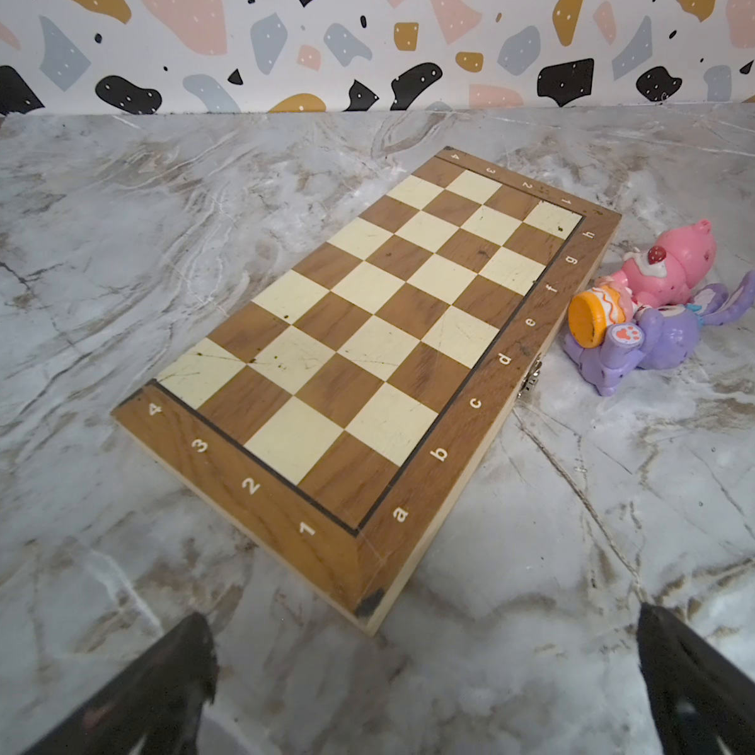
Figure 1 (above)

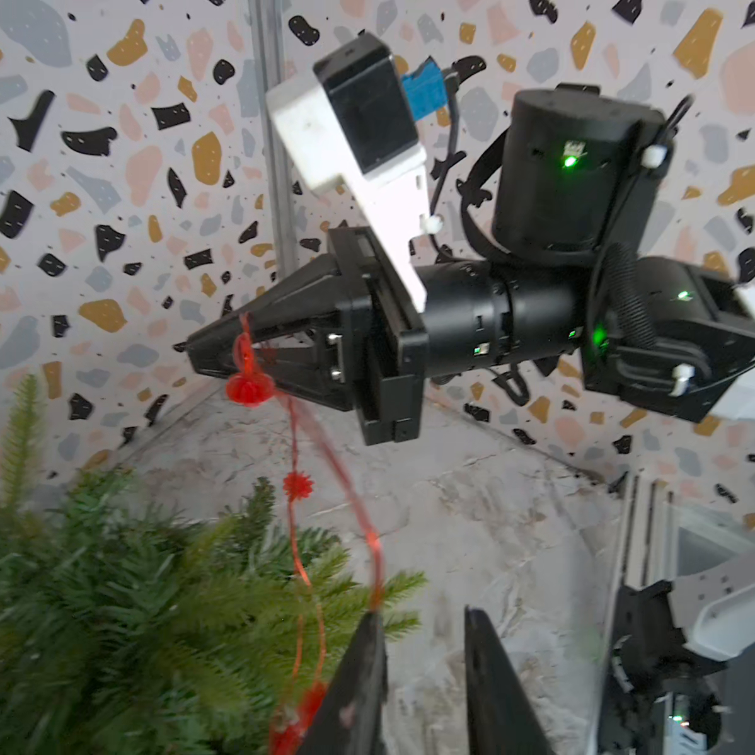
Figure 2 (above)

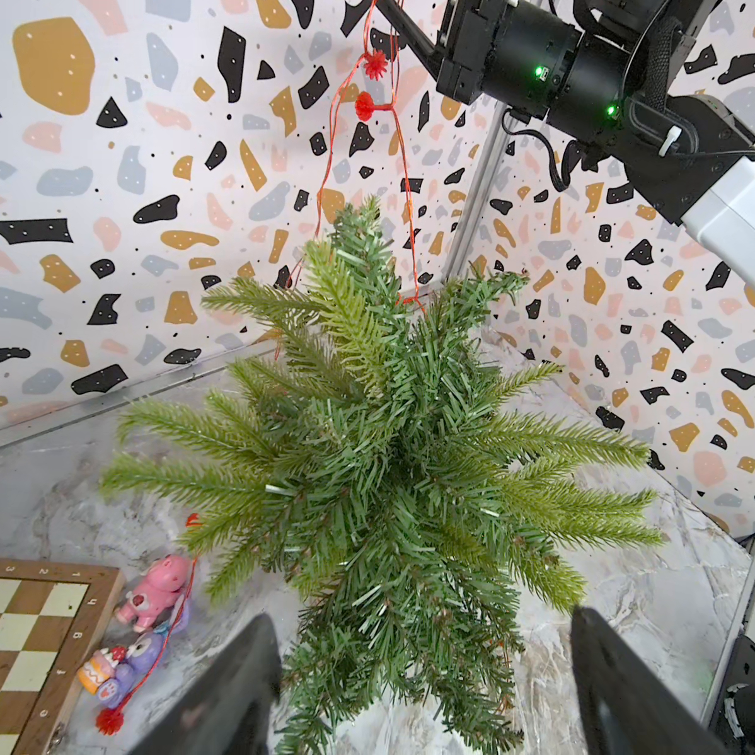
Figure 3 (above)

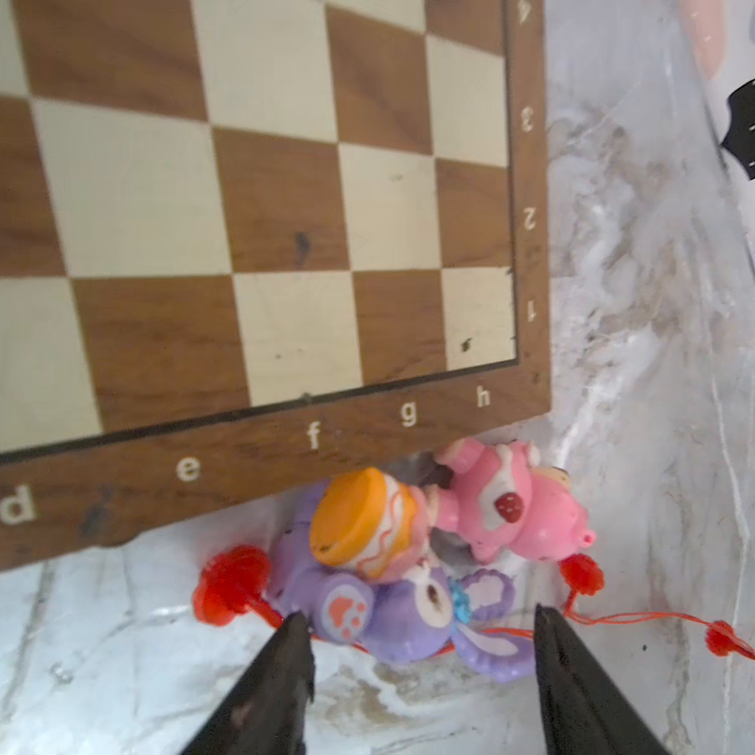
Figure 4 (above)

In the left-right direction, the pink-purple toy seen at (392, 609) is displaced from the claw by one centimetre to the left.
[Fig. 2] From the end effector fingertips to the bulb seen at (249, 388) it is fourteen centimetres.
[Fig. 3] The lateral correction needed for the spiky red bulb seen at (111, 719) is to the left.
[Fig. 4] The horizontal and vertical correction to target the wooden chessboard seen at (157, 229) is five centimetres to the left and eight centimetres up.
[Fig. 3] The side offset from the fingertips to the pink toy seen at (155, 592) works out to twenty-five centimetres to the left.
